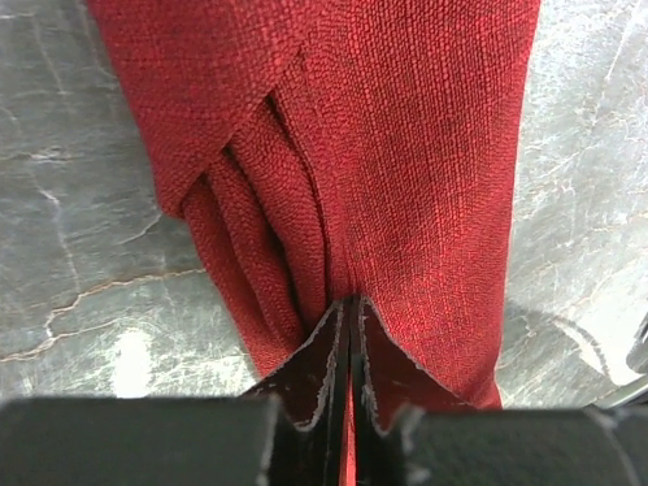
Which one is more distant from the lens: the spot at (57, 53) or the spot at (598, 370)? the spot at (598, 370)
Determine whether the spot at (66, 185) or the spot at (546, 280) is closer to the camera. the spot at (66, 185)
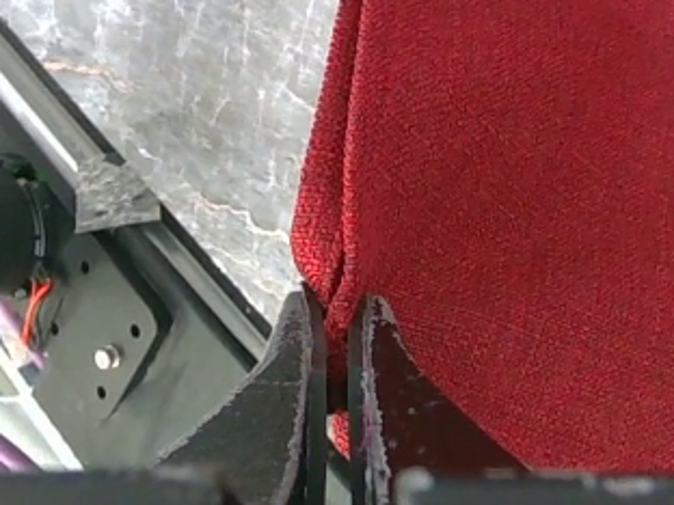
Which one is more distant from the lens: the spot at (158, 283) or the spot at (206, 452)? the spot at (158, 283)
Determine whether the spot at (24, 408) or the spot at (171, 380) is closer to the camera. the spot at (171, 380)
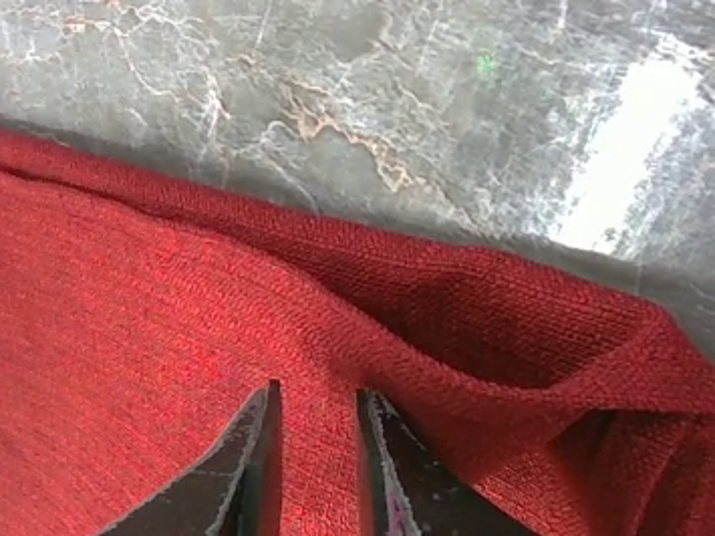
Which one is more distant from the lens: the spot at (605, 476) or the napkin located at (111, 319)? the napkin located at (111, 319)
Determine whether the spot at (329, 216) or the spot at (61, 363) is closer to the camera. the spot at (329, 216)
